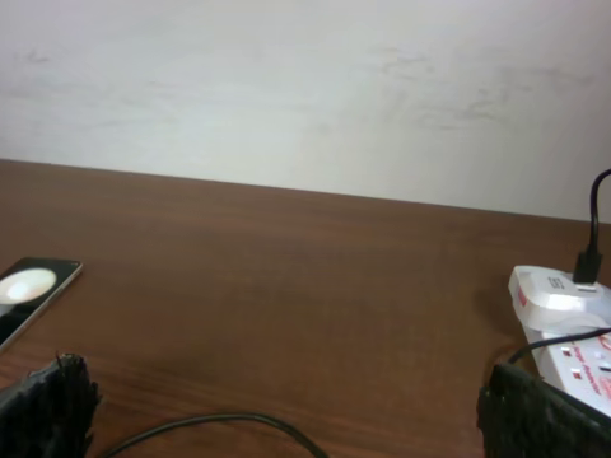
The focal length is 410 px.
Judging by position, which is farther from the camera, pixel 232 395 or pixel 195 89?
pixel 195 89

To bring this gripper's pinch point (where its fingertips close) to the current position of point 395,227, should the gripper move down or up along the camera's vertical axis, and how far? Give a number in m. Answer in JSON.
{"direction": "up", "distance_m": 0.037}

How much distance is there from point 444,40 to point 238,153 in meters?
0.326

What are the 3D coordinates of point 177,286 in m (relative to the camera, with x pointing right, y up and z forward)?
(-0.130, -0.059, 0.414)

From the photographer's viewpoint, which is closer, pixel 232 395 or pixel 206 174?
pixel 232 395

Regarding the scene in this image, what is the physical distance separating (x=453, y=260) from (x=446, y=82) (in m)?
0.236

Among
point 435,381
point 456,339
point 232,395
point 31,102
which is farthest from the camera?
point 31,102

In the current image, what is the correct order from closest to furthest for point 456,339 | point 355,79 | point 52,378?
point 52,378 < point 456,339 < point 355,79

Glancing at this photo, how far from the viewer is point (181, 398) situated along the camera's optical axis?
296 mm

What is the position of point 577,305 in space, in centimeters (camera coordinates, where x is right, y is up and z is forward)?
(21.2, -6.0, 32.8)

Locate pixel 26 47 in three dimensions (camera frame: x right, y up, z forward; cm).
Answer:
(-43.6, 28.3, 62.3)

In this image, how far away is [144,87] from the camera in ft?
2.027

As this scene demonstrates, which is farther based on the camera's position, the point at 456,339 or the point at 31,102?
the point at 31,102

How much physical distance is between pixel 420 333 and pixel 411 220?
0.756ft

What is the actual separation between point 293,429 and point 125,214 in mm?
391

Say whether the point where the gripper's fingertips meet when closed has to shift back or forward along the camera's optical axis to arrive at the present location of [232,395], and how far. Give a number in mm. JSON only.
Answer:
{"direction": "forward", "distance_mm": 207}

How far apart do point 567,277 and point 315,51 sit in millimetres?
403

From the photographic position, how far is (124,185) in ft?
2.094

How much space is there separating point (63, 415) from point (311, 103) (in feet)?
1.812

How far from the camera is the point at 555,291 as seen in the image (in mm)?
334

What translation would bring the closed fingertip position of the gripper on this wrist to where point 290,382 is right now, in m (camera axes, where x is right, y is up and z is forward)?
(-0.008, -0.083, 0.221)

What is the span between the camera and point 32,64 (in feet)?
2.078

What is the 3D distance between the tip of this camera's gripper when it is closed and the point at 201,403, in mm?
230

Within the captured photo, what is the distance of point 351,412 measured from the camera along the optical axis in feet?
0.967

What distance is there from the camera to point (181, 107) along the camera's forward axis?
2.042 feet

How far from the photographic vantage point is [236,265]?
455 mm

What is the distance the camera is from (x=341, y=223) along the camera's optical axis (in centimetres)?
55.5
